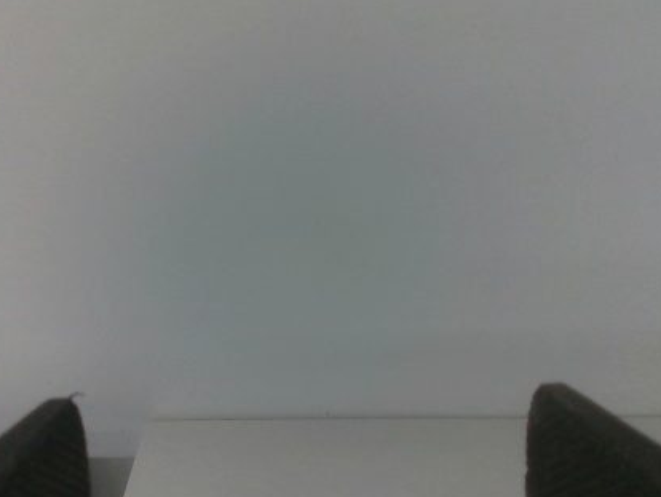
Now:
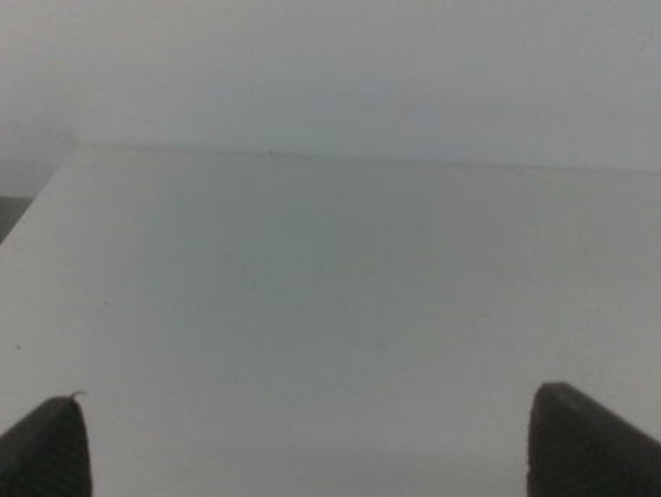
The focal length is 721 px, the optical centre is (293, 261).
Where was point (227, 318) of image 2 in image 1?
out of view
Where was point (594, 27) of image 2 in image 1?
[644, 309]
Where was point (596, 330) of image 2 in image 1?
out of view
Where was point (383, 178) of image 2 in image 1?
[452, 450]
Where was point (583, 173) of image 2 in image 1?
[645, 423]
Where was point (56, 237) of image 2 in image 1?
out of view
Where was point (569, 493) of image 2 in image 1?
on the gripper
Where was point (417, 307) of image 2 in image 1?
out of view
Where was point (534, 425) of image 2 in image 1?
on the gripper
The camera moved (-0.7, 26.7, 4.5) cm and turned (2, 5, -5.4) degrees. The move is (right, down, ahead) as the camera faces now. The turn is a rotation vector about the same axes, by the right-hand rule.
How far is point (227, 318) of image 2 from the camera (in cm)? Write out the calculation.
Same point in image 1: out of view, so can't triangulate
Estimated depth ≈ 41.6 cm
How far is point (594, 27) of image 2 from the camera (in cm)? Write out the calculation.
Same point in image 1: (644, 309)
Lens distortion: small
With the camera's turn undone = (644, 309) rotated by (-2, -5, 5.4) degrees = (563, 361)
Shift in y = 361 − 27 = 334 px
Pixels from centre = 361 − 261 = 100 px
Depth = (focal length × move down − pixels from centre × move ahead) ÷ shift = (721 × 26.7 − 100 × 4.5) ÷ 334 = (19250.7 − 450) ÷ 334 = 18800.7 ÷ 334 = 56.3 cm
